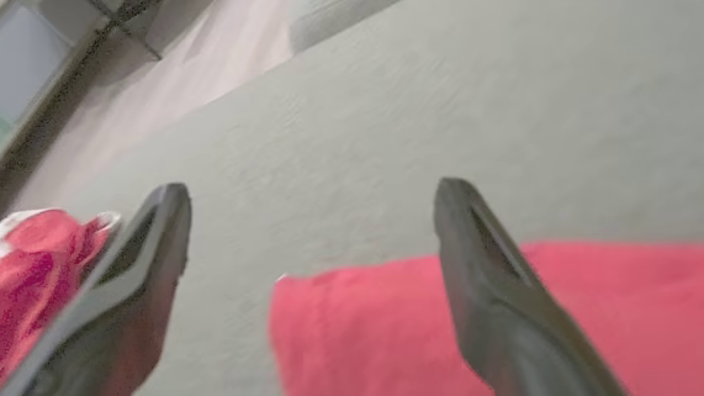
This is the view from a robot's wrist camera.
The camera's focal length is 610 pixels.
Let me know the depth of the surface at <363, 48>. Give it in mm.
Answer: Close to 383 millimeters.
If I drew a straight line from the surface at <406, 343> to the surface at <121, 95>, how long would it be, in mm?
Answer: About 2227 millimeters.
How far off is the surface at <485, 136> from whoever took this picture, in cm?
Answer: 24.8 centimeters, roughly.
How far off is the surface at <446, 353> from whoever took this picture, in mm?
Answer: Roughly 140 millimeters.
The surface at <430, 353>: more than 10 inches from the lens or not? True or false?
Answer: false
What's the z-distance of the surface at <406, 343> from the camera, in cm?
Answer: Somewhere near 14.4 centimeters.
